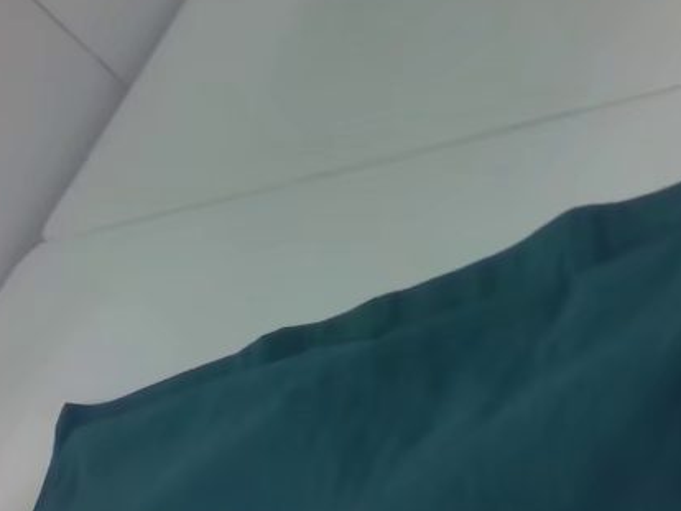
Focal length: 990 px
Prompt: Report the depth value at the shirt located at [463, 482]. Use millimetres. No need to be exact. Don't use digits.
Response: Three hundred eighty-two millimetres

Prompt: Depth reading at the spot at [662, 385], in millimetres? No need to be exact. Don't use digits.
Response: Three hundred fifty-two millimetres

Prompt: Checking: how far is the spot at [153, 140] from my camera right now, in millimetres? No need to be exact. Don't use digits.
Response: Eight hundred eighty-seven millimetres

Prompt: Work out how far the spot at [298, 55] is from the camera's viewpoint. Use millimetres. No need to be exact. Don't use digits.
Response: Seven hundred eighty-four millimetres

Prompt: How far is the spot at [441, 5] from where the picture was taken, in millimetres? No need to be exact. Don't use digits.
Response: Six hundred sixty-nine millimetres

Prompt: Depth of the spot at [69, 498] from the viewer, in millimetres? No need to be exact. Don't use digits.
Response: Five hundred sixty-six millimetres

